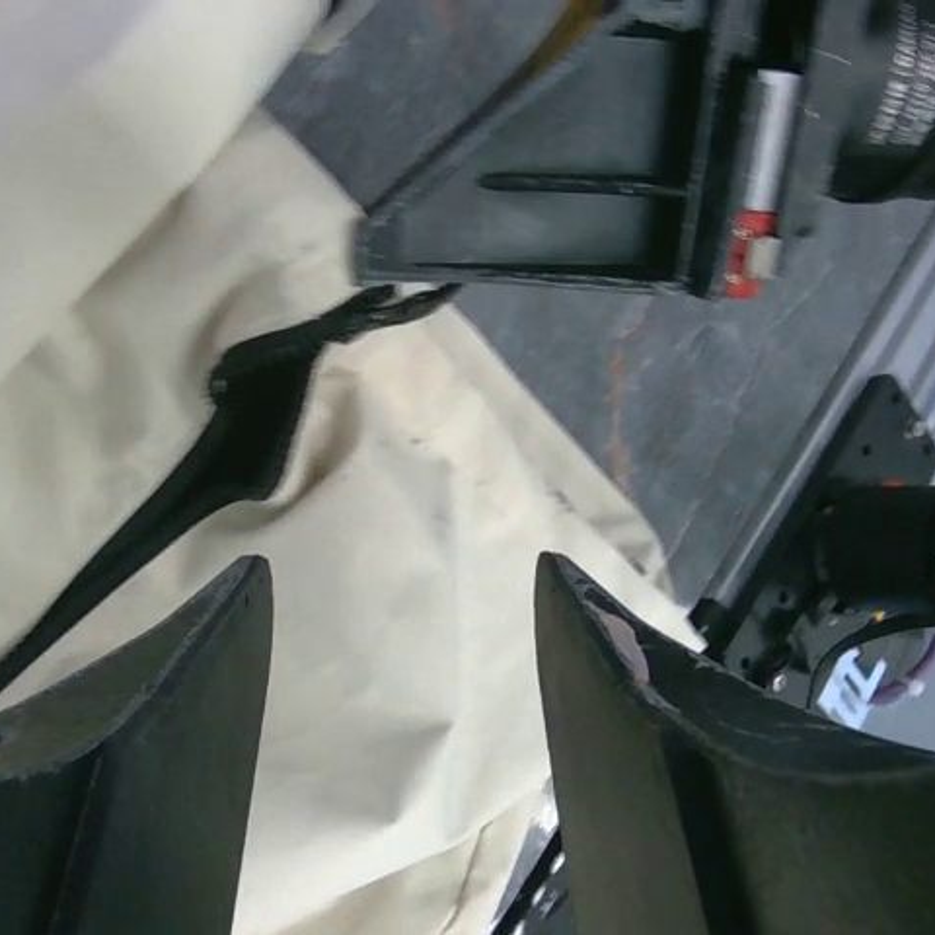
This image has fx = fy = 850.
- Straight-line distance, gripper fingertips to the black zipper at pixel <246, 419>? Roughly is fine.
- ~4 in.
